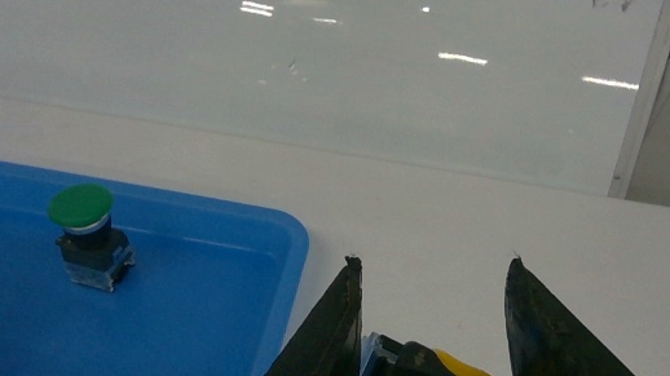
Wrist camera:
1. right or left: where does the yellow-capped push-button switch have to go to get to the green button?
Left.
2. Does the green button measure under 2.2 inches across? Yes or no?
Yes.
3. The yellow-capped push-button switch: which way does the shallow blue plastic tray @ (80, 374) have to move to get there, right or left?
Right.
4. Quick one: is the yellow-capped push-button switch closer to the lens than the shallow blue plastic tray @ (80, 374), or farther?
Closer.
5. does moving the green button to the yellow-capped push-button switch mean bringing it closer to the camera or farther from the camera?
Closer.
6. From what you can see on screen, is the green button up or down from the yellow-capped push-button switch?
Up.
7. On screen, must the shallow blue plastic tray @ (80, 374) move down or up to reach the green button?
Up.
